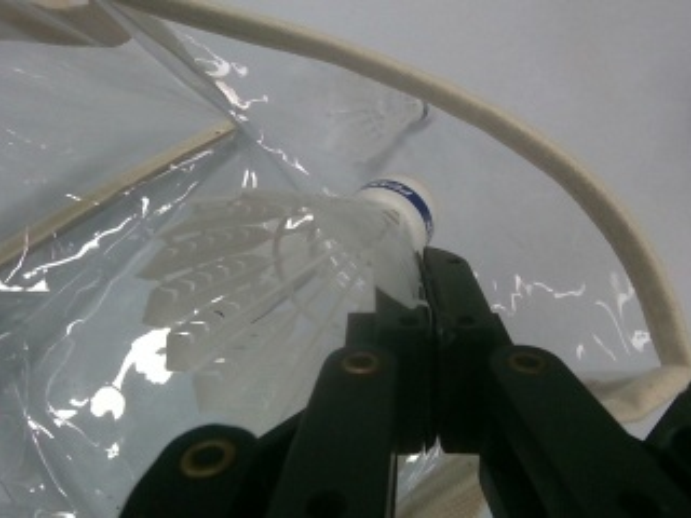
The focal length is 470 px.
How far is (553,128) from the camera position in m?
0.391

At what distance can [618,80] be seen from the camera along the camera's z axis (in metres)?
0.421

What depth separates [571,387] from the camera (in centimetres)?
6.3

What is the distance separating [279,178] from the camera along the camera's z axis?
1.078 feet

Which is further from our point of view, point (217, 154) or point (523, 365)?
point (217, 154)

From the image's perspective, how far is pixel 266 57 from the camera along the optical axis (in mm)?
351

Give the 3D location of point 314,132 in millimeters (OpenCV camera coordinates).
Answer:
(-22, -92, 343)

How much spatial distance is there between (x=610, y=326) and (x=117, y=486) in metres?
0.351

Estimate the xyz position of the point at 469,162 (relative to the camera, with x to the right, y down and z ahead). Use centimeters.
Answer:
(9.8, -7.6, 36.4)

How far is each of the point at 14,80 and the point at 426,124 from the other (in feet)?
0.919

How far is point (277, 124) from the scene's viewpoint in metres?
0.339

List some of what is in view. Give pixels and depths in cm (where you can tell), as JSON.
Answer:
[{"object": "handle", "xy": [519, 139], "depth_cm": 12.0}, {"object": "shuttlecock", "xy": [281, 260]}]

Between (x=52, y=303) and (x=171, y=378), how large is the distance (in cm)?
8.0

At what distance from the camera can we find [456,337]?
0.079 meters

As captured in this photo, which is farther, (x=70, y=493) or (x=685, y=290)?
(x=685, y=290)

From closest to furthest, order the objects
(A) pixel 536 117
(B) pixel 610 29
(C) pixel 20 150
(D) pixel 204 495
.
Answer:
1. (D) pixel 204 495
2. (C) pixel 20 150
3. (A) pixel 536 117
4. (B) pixel 610 29

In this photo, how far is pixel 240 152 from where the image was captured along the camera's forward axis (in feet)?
1.076

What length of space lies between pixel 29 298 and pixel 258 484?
277 millimetres
